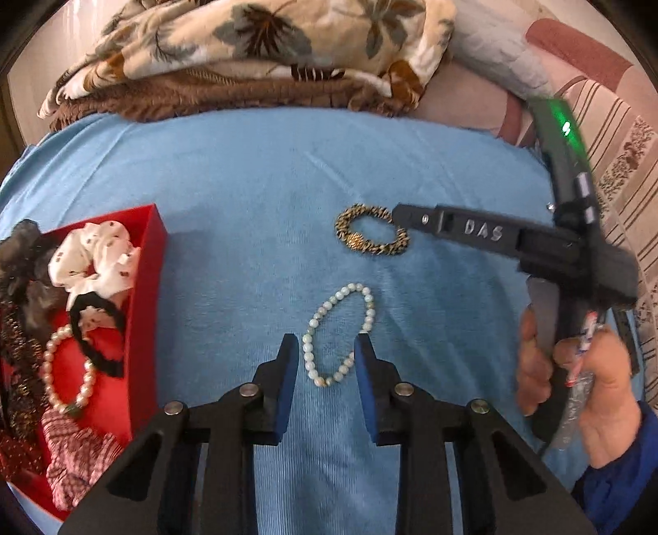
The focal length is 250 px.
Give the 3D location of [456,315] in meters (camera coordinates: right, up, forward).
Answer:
(0.102, -0.031, 0.179)

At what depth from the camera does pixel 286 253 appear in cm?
18.7

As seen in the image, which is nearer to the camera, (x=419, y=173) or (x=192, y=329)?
(x=192, y=329)

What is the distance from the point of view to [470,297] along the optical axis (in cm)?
18.9

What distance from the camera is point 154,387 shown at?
119 millimetres

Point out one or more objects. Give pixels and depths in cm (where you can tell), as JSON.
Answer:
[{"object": "pale bead bracelet", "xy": [337, 332]}, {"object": "blue cloth", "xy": [230, 197], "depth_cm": 21.1}, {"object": "red box", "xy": [144, 288], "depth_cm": 13.0}]

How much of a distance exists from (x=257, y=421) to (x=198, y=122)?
395 millimetres

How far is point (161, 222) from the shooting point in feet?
0.539

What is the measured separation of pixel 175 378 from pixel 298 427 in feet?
0.267

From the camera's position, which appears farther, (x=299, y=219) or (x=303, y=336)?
(x=299, y=219)

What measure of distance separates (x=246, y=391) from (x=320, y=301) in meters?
0.102

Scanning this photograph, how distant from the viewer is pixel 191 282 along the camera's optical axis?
0.536ft

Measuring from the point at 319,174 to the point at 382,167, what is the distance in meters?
0.079

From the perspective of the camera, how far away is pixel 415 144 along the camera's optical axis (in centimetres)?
32.0

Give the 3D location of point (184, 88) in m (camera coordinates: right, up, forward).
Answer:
(-0.231, 0.305, 0.276)

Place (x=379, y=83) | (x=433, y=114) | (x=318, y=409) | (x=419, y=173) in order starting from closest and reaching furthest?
(x=318, y=409), (x=419, y=173), (x=379, y=83), (x=433, y=114)

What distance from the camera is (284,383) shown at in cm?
8.3

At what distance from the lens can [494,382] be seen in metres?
0.150
